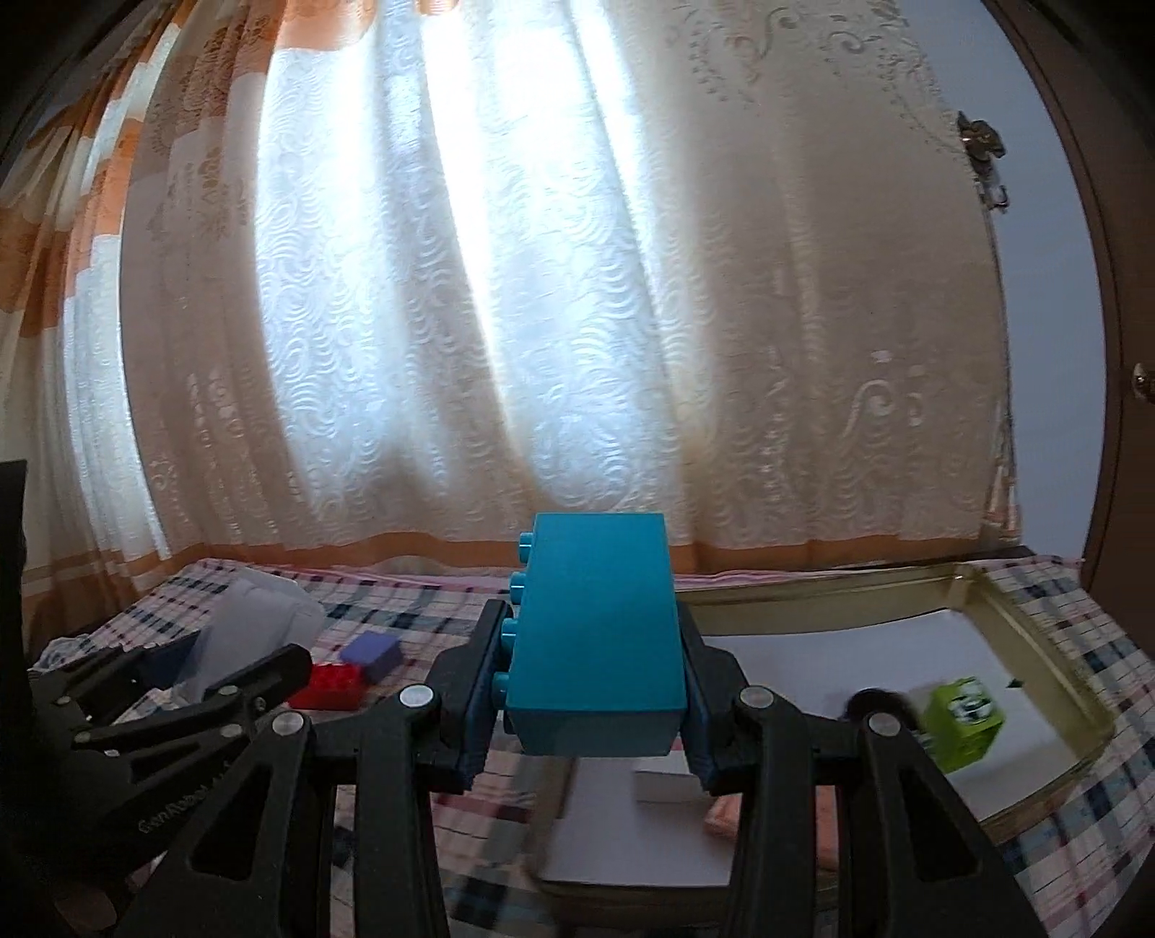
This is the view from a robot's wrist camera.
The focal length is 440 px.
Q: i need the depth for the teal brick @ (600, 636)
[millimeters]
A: 96
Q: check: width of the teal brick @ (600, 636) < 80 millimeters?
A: Yes
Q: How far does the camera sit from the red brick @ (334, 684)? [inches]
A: 10.0
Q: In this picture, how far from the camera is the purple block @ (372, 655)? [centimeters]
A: 28.8
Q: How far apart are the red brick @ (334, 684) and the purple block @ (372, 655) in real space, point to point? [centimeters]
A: 4.0
